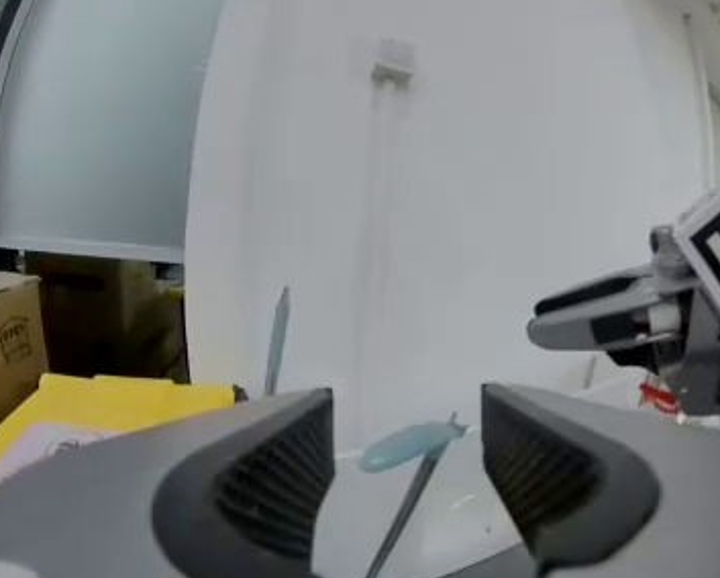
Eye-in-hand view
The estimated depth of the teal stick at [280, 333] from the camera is 44.4 cm.
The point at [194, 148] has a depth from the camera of 48.3 cm.
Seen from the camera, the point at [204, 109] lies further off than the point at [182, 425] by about 38.7 cm.
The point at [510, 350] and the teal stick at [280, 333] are 61.5 cm apart.
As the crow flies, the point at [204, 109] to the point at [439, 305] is 61.9 cm.
